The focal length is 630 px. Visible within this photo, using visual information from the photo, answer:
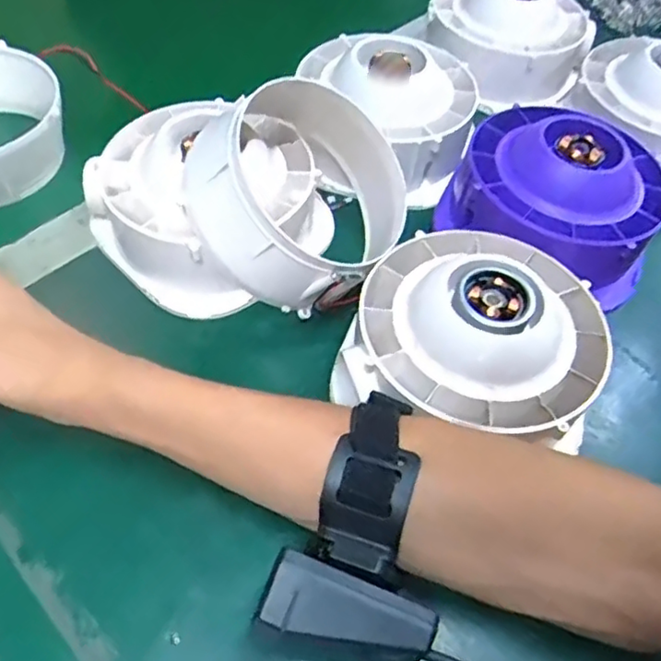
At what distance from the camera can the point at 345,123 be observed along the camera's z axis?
1.263 ft

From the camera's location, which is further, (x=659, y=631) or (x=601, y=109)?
(x=601, y=109)

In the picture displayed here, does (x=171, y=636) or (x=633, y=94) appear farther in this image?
(x=633, y=94)

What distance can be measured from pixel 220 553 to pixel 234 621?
2.9 centimetres

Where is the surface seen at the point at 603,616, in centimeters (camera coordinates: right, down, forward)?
(10.6, 11.1, 24.8)

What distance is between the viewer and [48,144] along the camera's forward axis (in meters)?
0.425

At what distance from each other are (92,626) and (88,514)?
5.0 cm

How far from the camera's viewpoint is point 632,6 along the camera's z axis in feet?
2.045

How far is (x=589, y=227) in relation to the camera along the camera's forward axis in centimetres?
37.8

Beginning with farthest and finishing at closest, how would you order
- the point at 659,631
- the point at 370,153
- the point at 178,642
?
1. the point at 370,153
2. the point at 178,642
3. the point at 659,631

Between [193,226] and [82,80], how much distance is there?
0.202 m

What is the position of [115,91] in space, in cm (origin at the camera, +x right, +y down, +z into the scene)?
(-15.7, -17.4, 45.8)

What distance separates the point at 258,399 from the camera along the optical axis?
0.288m

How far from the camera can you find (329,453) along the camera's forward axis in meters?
0.271

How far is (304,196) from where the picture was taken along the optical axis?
1.262 feet

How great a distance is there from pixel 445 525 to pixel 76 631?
0.164 metres

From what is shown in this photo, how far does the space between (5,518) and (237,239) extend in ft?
0.577

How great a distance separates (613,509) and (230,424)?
0.524 ft

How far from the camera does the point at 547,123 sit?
1.316 ft

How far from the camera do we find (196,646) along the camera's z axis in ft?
0.889

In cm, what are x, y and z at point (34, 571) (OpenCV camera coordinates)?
(-13.4, 10.9, 28.4)

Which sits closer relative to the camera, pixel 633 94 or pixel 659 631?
pixel 659 631

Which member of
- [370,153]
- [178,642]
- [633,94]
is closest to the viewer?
[178,642]
